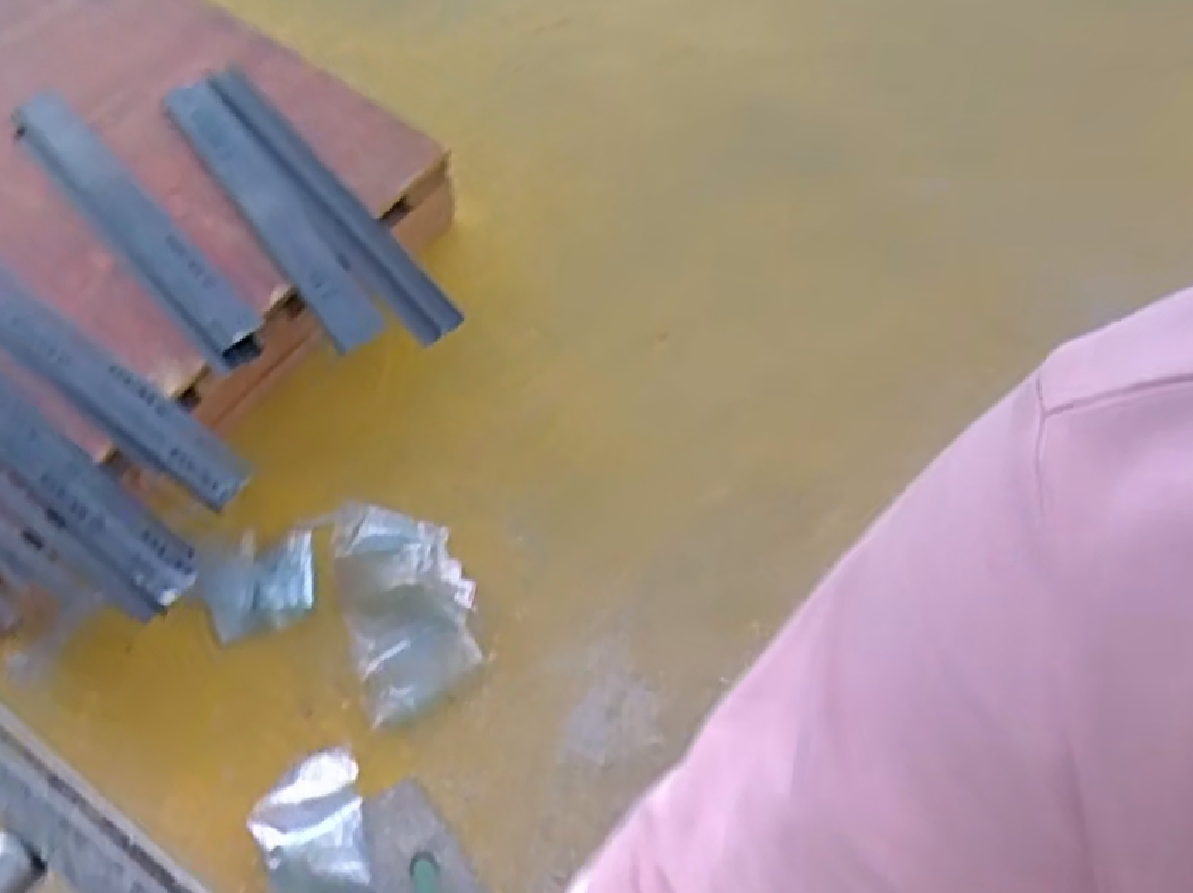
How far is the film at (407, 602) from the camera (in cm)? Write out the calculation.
Endpoints: (361, 503), (407, 720)
True size ≈ 29.6 cm
Size in pixels = √((407 − 361)² + (720 − 503)²) = 222 px
Focal length ≈ 1070 px
Depth = focal length × true size ÷ size in pixels = 1070 × 29.6 ÷ 222 = 142.7 cm
